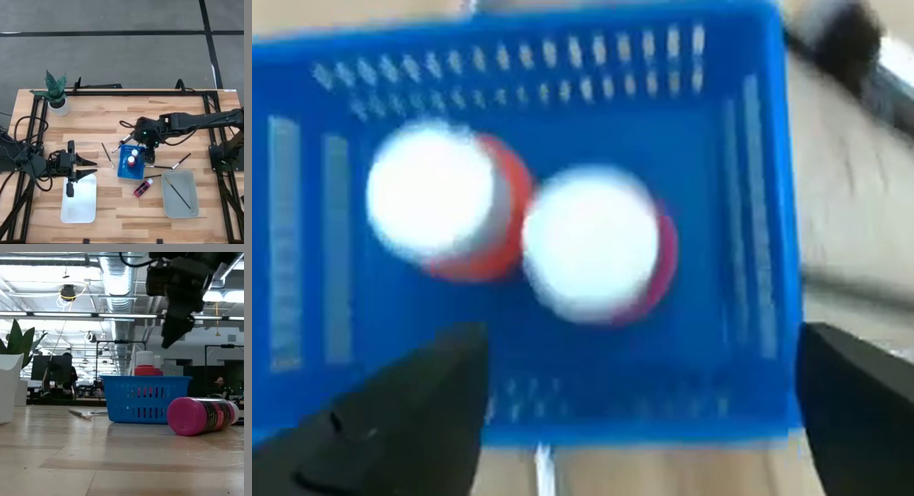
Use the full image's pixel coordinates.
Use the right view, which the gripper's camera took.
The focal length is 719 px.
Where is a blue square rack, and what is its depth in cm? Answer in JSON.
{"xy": [292, 203], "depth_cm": 22.4}
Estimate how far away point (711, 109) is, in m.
0.24
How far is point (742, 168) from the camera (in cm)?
20.7
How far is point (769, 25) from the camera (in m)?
0.18
